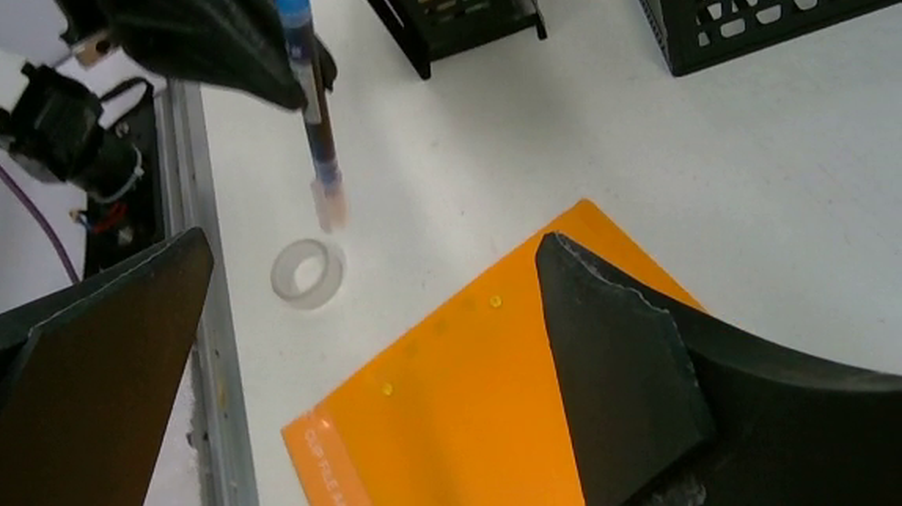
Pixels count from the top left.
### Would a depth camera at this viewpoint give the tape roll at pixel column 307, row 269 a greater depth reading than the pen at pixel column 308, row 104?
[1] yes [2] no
1

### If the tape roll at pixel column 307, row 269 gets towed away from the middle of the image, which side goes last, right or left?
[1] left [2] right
2

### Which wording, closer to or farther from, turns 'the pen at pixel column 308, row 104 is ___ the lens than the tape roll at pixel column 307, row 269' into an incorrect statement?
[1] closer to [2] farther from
2

